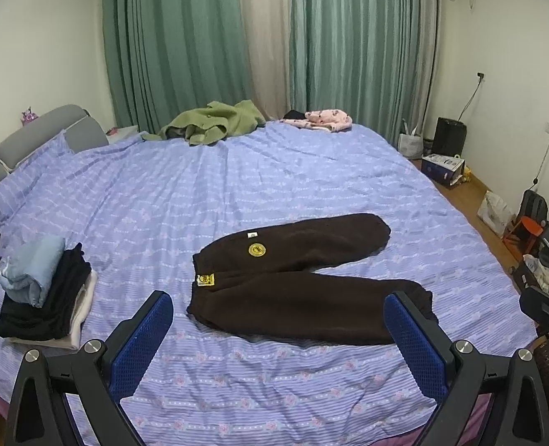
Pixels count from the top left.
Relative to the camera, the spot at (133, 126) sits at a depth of 84 inches.
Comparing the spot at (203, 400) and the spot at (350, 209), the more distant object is the spot at (350, 209).
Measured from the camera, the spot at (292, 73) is 80 inches away.
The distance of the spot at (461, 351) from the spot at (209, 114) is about 62 inches.
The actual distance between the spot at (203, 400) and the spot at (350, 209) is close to 27 inches.
